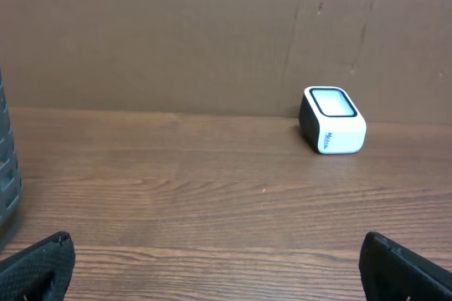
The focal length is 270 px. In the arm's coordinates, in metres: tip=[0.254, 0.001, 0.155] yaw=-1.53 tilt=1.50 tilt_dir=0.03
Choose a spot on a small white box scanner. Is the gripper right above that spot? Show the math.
Small white box scanner: pixel (331, 120)
Where the gripper would land: below the image
Offset right in the image ≈ 0.215 m
Offset up in the image ≈ 0.370 m
Image right, in the arm's axes = (cos(yaw), sin(yaw)) = (cos(-1.53), sin(-1.53)) = (0.041, -0.999)
Image up, in the arm's axes = (-sin(yaw), cos(yaw)) = (0.999, 0.041)
Move = offset right * image right + offset up * image up = 0.215 * (0.041, -0.999) + 0.370 * (0.999, 0.041) = (0.378, -0.200) m
Goal = tip + move = (0.254, 0.001) + (0.378, -0.200) = (0.632, -0.199) m
Length of the move = sqrt(0.378^2 + (-0.200)^2) = 0.428 m
Lined up (within 0.02 m)? 0.428 >= 0.02, so no
